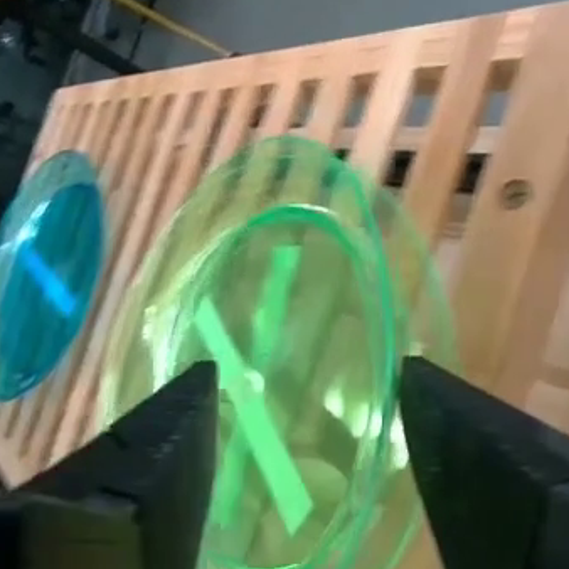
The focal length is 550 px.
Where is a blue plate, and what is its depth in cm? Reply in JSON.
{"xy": [42, 261], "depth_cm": 35.0}
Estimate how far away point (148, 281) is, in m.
0.23
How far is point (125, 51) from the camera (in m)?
2.81
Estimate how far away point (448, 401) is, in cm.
8.4
